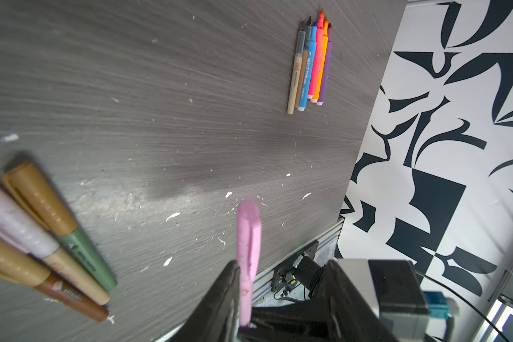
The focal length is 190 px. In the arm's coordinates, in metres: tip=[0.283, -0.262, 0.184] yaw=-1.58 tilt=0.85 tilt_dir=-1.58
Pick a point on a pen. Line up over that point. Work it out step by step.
Pen: pixel (248, 251)
Where the gripper would land: (247, 244)
Gap right in the picture ≈ 0.001 m
Gap up in the picture ≈ -0.007 m
Picture right, in the arm's axes = (cos(yaw), sin(yaw)) = (cos(-1.58), sin(-1.58)) = (-0.009, -1.000)
Picture up, in the arm's axes = (-sin(yaw), cos(yaw)) = (1.000, -0.009)
Move = gap right × picture right + gap up × picture up = 0.001 × (-0.009, -1.000) + (-0.007) × (1.000, -0.009) = (-0.007, -0.001) m
Goal = tip + move = (0.283, -0.262) + (-0.007, -0.001) = (0.276, -0.263) m
Length of the move = √((-0.007)² + (-0.001)²) = 0.007 m
Lined up before the move (within 0.02 m)? 0.007 < 0.02, so yes
